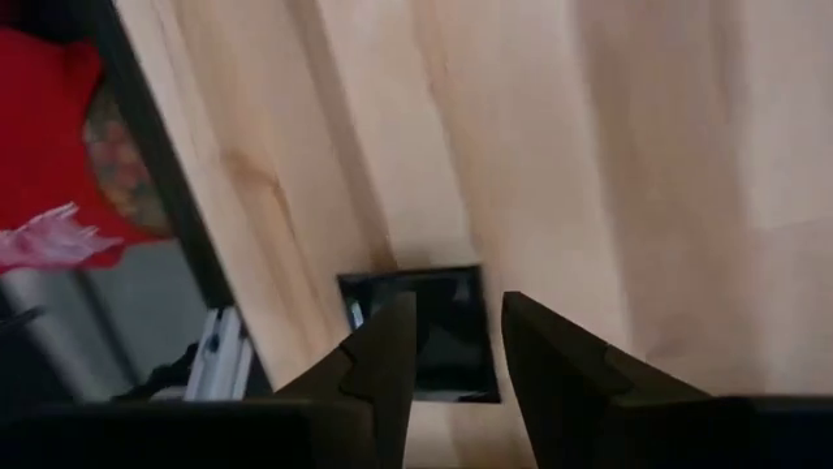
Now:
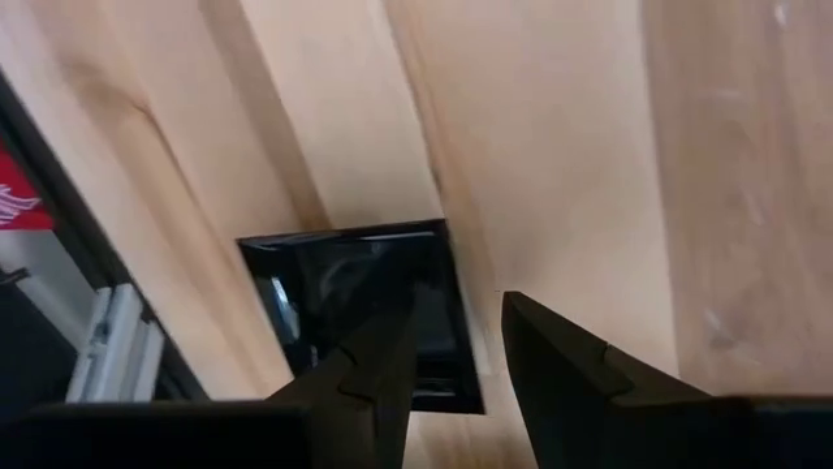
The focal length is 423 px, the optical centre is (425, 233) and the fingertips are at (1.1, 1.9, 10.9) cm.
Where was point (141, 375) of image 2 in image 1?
[237, 379]
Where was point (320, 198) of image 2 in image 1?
[391, 248]
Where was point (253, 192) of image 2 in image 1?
[343, 243]
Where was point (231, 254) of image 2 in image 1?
[319, 287]
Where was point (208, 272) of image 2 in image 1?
[299, 300]
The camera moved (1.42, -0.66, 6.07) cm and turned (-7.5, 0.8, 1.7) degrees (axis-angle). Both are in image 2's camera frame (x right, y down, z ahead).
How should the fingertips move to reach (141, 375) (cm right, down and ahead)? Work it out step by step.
Same point in image 1: (237, 379)
Lens distortion: small
Corrected for the turn = (237, 379) rotated by (7.5, -0.8, -1.7) degrees = (240, 325)
Disparity in x = 240 - 141 = 99 px
Pixels from centre = 240 - 425 = -185 px
Depth = (focal length · move right - pixels from centre · move ahead) / disparity = (423 · 1.42 - (-185) · 6.07) / 99 = (600.66 - (-1122.95)) / 99 = 1723.61 / 99 = 17.4 cm
Right of the camera ≈ -11.9 cm
Down from the camera ≈ 5.9 cm
Offset = (right, down, depth) - fingertips = (-11.9, 5.9, 17.4) - (1.1, 1.9, 10.9) = (-13.0, 4.0, 6.5) cm
Would closing now pinch that exact spot? no
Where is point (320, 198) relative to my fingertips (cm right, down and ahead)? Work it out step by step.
Same point in image 1: (391, 248)
Lens distortion: small
Corrected for the turn = (391, 248) rotated by (7.5, -0.8, -1.7) degrees = (385, 194)
Disparity in x = 385 - 320 = 65 px
Pixels from centre = 385 - 425 = -40 px
Depth = (focal length · move right - pixels from centre · move ahead) / disparity = (423 · 1.42 - (-40) · 6.07) / 65 = (600.66 - (-242.8)) / 65 = 843.46 / 65 = 13.0 cm
Right of the camera = (x - centre x) · depth / focal length = (320 - 425) · 13.0 / 423 = -3.2 cm
Down from the camera = (y - centre y) · depth / focal length = (198 - 233) · 13.0 / 423 = -1.1 cm
Offset = (right, down, depth) - fingertips = (-3.2, -1.1, 13.0) - (1.1, 1.9, 10.9) = (-4.3, -3.0, 2.1) cm
Would closing now pinch that exact spot? no
